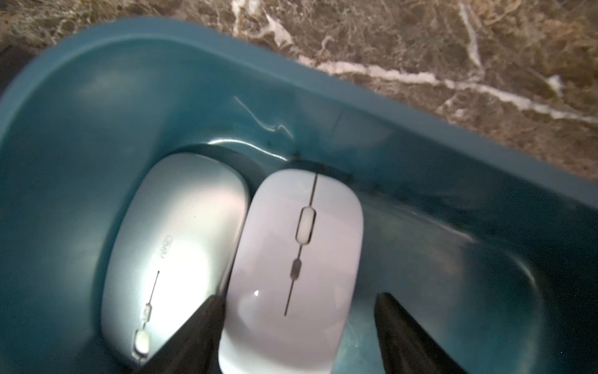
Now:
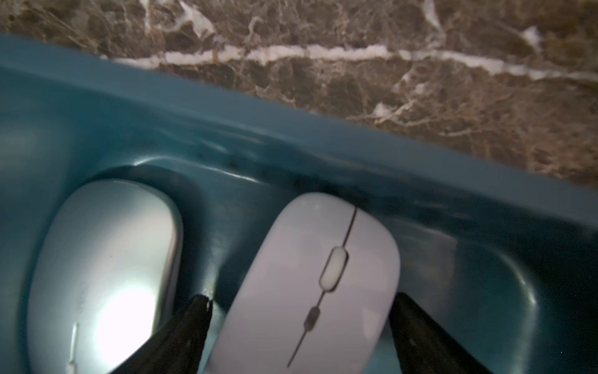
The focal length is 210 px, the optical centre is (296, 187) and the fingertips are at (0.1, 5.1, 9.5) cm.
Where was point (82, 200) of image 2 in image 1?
[169, 167]
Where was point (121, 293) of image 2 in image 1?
[196, 251]
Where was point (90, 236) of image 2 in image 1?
[175, 198]
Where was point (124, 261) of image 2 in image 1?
[204, 222]
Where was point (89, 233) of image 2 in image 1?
[175, 195]
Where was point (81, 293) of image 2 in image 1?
[166, 244]
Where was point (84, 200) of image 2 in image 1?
[171, 167]
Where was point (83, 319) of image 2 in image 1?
[163, 268]
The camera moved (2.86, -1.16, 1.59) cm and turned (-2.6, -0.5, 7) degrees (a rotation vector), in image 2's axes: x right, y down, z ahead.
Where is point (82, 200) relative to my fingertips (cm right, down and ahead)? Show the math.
Same point in image 1: (169, 167)
Lens distortion: small
Without the rotation = (169, 167) rotated by (2.6, 0.5, -7) degrees = (169, 173)
Parallax in x = 169 − 82 = 87 px
Pixels from centre = 169 − 296 = -127 px
Depth = (focal length × move right − pixels from centre × move ahead) / parallax = (210 × 2.86 − (-127) × 1.59) / 87 = (600.6 − (-201.93)) / 87 = 802.53 / 87 = 9.2 cm
Right of the camera = (x − centre x) × depth / focal length = (82 − 296) × 9.2 / 210 = -9.4 cm
Down from the camera = (y − centre y) × depth / focal length = (200 − 187) × 9.2 / 210 = 0.6 cm
From the fingertips = (right, down, depth) − fingertips = (-9.4, 0.6, 9.2) − (0.1, 5.1, 9.5) = (-9.5, -4.5, -0.3) cm
Between the fingers? no
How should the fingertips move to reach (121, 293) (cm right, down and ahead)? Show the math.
Same point in image 1: (196, 251)
Lens distortion: small
Without the rotation = (196, 251) rotated by (2.6, 0.5, -7) degrees = (207, 252)
Parallax in x = 207 − 121 = 86 px
Pixels from centre = 207 − 296 = -89 px
Depth = (focal length × move right − pixels from centre × move ahead) / parallax = (210 × 2.86 − (-89) × 1.59) / 86 = (600.6 − (-141.51)) / 86 = 742.11 / 86 = 8.6 cm
Right of the camera ≈ -7.2 cm
Down from the camera ≈ 4.1 cm
From the fingertips = (right, down, depth) − fingertips = (-7.2, 4.1, 8.6) − (0.1, 5.1, 9.5) = (-7.3, -1.0, -0.9) cm
Between the fingers? no
